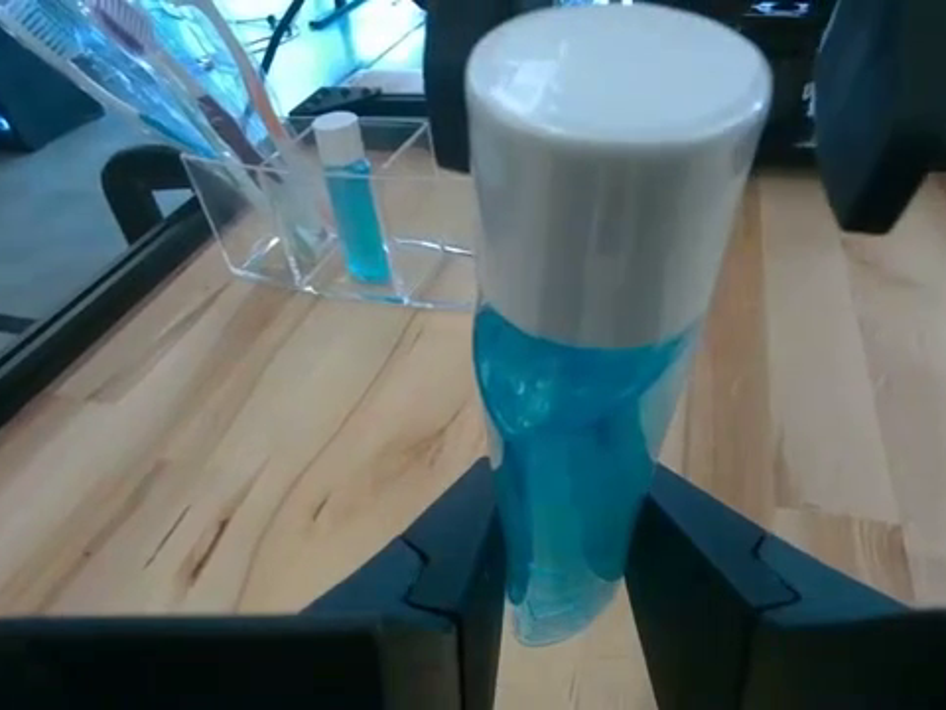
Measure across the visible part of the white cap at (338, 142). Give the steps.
Physical size ≈ 2.8 cm
Endpoints: (332, 112), (343, 164)
Size in pixels = √((343 - 332)² + (164 - 112)²) = 53 px
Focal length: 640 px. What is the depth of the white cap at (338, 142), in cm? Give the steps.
Distance from the camera = focal length · physical size / size in pixels = 640 · 2.8 / 53 = 33.8 cm
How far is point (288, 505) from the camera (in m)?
0.264
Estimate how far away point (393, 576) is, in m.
0.064
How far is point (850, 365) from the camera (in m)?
0.296
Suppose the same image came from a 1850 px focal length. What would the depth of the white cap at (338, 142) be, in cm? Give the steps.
Distance from the camera = focal length · physical size / size in pixels = 1850 · 2.8 / 53 = 97.7 cm
